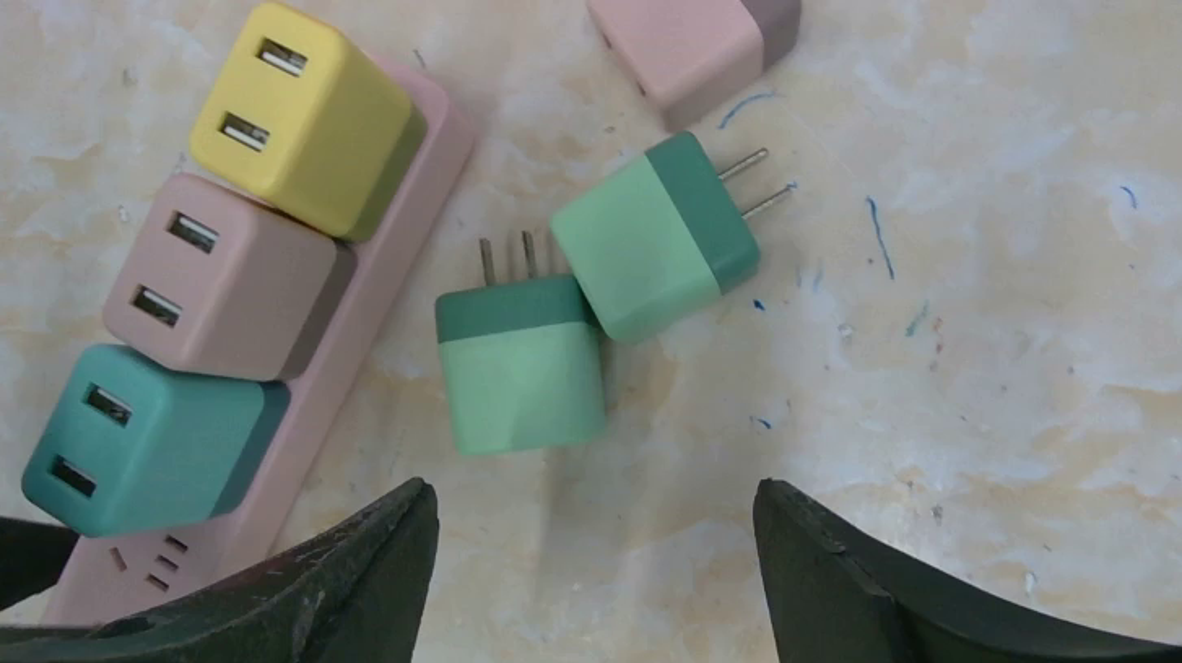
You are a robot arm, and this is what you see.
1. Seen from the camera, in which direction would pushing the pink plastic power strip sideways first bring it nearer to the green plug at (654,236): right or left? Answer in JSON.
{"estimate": "right"}
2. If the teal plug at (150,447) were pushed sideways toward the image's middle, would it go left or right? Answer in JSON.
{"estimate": "right"}
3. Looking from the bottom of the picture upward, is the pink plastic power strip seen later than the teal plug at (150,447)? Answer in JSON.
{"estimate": "no"}
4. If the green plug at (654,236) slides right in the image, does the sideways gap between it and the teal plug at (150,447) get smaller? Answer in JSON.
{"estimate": "no"}
